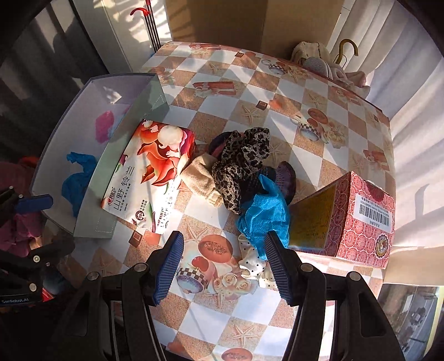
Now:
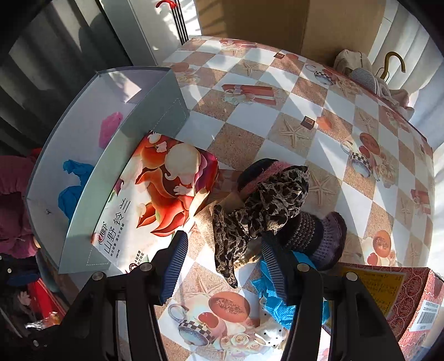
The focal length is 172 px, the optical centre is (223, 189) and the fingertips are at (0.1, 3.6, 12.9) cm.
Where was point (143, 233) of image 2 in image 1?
[146, 186]
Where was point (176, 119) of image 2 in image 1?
[160, 111]
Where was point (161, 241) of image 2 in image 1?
[160, 189]
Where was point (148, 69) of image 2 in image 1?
[137, 75]
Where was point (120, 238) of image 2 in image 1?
[128, 194]
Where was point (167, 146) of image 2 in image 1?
[158, 128]
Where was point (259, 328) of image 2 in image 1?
[241, 260]
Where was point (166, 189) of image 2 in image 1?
[160, 154]
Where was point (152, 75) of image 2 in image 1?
[140, 80]
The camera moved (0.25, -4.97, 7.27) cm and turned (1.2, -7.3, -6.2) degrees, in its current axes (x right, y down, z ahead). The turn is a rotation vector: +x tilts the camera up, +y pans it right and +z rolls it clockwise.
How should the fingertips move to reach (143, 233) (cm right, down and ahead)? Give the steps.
Same point in image 1: (146, 186)
Lens distortion: too large to triangulate
Depth ≈ 14.3 cm
Right of the camera ≈ -7.4 cm
Down from the camera ≈ 4.1 cm
From the fingertips = (right, down, depth) - fingertips = (-7.4, 4.1, 14.3) - (0.1, 3.6, 12.9) = (-7.5, 0.5, 1.4) cm
Between the fingers? no
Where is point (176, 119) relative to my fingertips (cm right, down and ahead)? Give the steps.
Same point in image 1: (160, 111)
Lens distortion: too large to triangulate
Depth ≈ 23.1 cm
Right of the camera ≈ -7.0 cm
Down from the camera ≈ -10.4 cm
From the fingertips = (right, down, depth) - fingertips = (-7.0, -10.4, 23.1) - (0.1, 3.6, 12.9) = (-7.1, -14.0, 10.2) cm
Between the fingers? no
